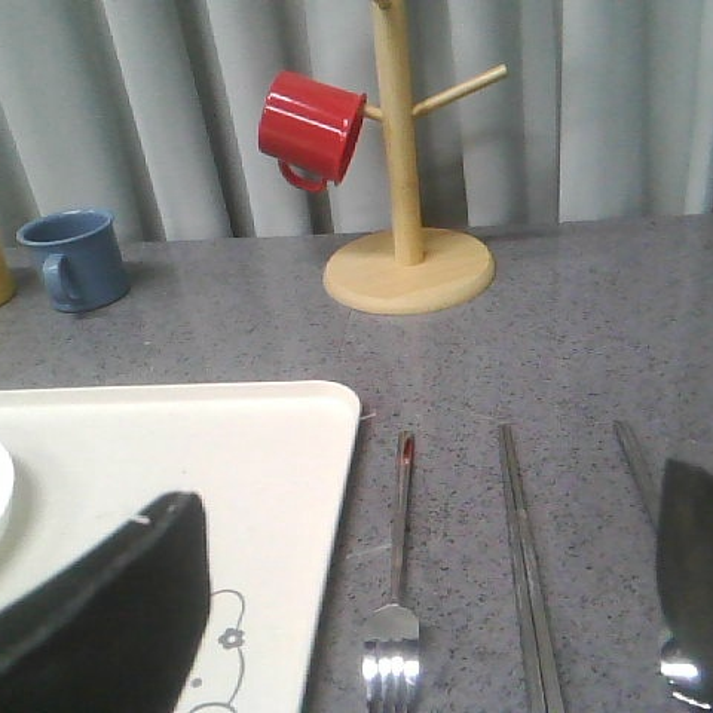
Input: Is the fork at (389,635) beyond where the jaws end up after a 110 millimetres advance along their pointing direction?
Output: yes
Input: By how much, and which way, is the slim shiny metal handle at (406,438) off to the side of the gripper?
Output: Something like 16 millimetres to the left.
Input: In image space from the wrist cam, does the gripper go up or down toward the fork at (389,635)?
Output: Down, in its own frame.
Input: State the lateral offset of the fork at (389,635) with respect to the gripper tips.
Output: 19 millimetres to the left, roughly.
Input: For this image, determine the depth of the slim shiny metal handle at (406,438).
Output: About 449 millimetres.
